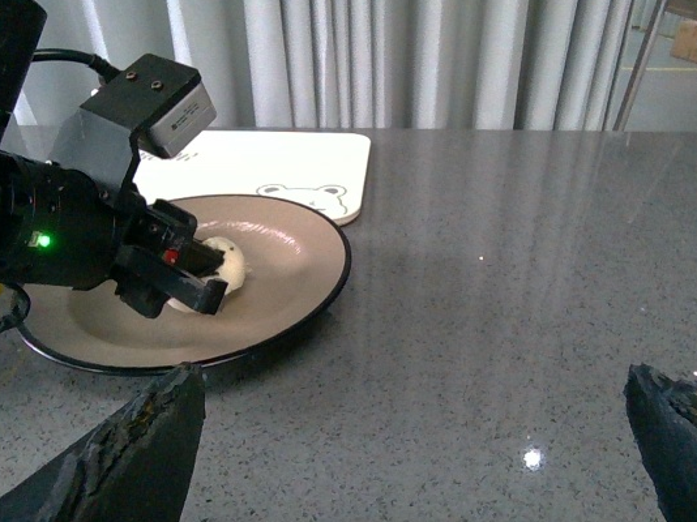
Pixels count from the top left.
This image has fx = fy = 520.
how far is the surface at (161, 68) from the speckled grey bench at (531, 309) in real life 29.9 cm
How far is the speckled grey bench at (531, 309) from me, looking through this camera? 39.0 cm
Please report the distance between the lens and the surface at (607, 520). 24.2 cm
Which has more distance from the camera: the surface at (26, 221) or the surface at (533, 112)? the surface at (533, 112)
Guess how far the surface at (161, 68) is from the lens. 28.2 cm
The surface at (9, 46): less than 10 cm from camera? Return a boolean. false
Roughly how far is the surface at (607, 520) from the surface at (527, 142) in the actual scene? 58.3 cm
